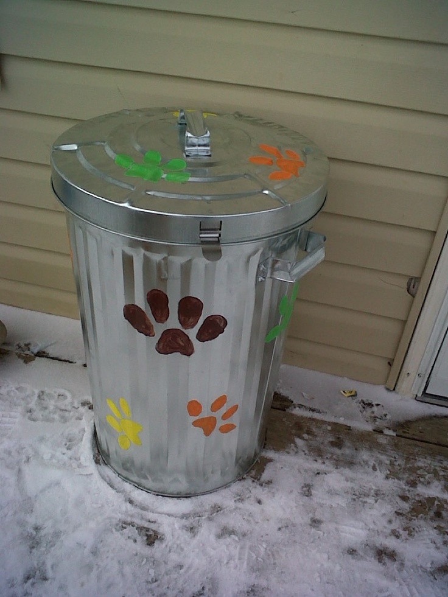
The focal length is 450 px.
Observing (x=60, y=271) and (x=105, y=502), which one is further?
(x=60, y=271)

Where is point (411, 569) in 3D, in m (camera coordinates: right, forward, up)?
(0.49, 1.19, -0.71)

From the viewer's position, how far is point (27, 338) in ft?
5.99

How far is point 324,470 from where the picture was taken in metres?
1.42

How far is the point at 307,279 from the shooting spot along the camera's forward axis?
162 cm

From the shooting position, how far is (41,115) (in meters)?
1.52

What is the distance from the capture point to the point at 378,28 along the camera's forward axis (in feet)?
3.94

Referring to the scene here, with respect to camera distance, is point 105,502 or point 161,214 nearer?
point 161,214

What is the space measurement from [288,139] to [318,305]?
2.29ft

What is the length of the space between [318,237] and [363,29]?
0.63 metres

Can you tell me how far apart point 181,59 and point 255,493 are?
1294 mm

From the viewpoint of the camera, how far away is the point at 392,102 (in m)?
1.28

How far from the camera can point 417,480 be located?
55.7 inches

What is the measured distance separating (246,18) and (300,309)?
3.11 feet

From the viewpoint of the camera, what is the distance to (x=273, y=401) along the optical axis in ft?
5.42

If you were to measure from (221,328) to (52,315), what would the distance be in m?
1.22

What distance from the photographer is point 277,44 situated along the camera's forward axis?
127 cm

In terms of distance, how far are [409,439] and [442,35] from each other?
1.22 m

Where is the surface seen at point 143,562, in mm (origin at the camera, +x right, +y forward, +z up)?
(-204, 1154, -672)

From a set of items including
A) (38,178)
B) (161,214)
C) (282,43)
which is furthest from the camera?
(38,178)

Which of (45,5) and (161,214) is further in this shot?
(45,5)

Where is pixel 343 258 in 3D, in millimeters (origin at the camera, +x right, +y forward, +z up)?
(407, 1544, 137)

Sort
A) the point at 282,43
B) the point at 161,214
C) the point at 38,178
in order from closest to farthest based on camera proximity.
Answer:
the point at 161,214
the point at 282,43
the point at 38,178
